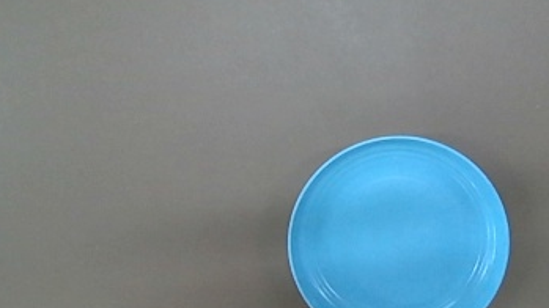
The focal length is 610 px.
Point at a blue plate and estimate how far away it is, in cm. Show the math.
Position in the image: (397, 233)
Edges: (288, 243), (508, 243)
Apparent size = 508 - 288 = 220 px
Actual size ~ 19.7 cm
Depth = focal length * actual size / apparent size = 610 * 19.7 / 220 = 54.6 cm
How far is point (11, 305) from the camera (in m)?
0.593
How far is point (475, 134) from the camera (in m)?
0.556
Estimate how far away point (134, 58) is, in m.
0.558
